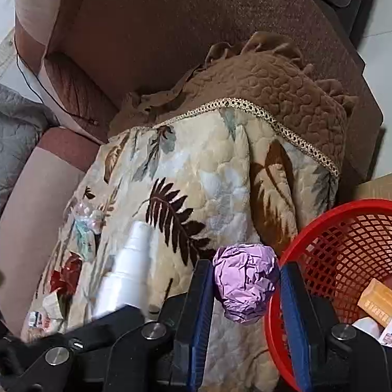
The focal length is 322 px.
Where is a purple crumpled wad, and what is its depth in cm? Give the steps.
Position in the image: (245, 286)
Endpoints: (244, 243), (249, 323)
Apparent size = √((249 - 244)² + (323 - 243)²) = 80 px
Actual size ≈ 3.0 cm
Distance = focal length × actual size / apparent size = 322 × 3.0 / 80 = 12.1 cm
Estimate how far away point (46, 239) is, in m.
0.854
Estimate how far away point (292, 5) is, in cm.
48.1
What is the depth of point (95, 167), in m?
0.778
